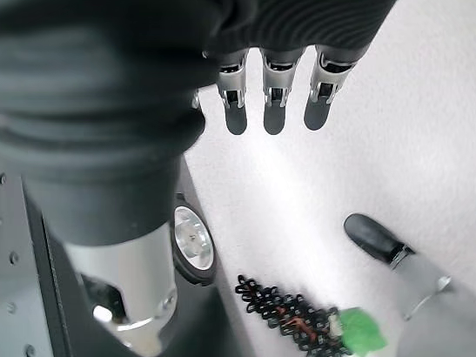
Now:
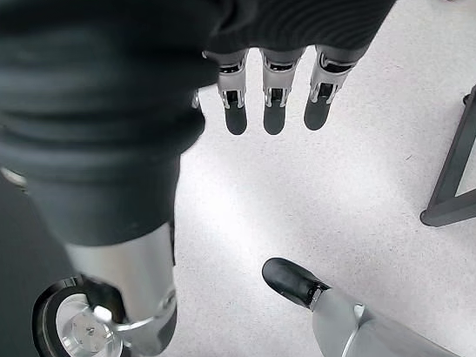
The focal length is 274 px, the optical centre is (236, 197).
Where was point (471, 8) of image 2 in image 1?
out of view
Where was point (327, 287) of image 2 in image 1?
[413, 251]
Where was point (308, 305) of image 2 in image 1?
[389, 261]
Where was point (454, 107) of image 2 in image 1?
out of view
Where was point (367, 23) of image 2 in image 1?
on the gripper
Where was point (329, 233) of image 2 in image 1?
[425, 200]
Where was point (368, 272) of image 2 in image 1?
[459, 244]
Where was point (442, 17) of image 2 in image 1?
out of view
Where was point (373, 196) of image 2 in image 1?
out of view
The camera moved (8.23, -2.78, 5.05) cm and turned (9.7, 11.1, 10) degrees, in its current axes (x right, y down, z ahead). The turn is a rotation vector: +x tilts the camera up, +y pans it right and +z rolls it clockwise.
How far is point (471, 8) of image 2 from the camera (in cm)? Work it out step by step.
Same point in image 1: out of view, so can't triangulate
Depth by eye ~ 68.5 cm
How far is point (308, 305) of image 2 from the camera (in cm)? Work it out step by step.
Same point in image 1: (389, 261)
Lens distortion: small
Without the rotation = (389, 261) rotated by (-9.7, -11.1, -10) degrees = (343, 282)
Parallax in x = 343 - 308 = 35 px
Pixels from centre = 343 - 236 = 107 px
Depth = (focal length * move right - pixels from centre * move ahead) / parallax = (274 * 8.23 - 107 * 5.05) / 35 = (2255.02 - 540.35) / 35 = 1714.67 / 35 = 49.0 cm
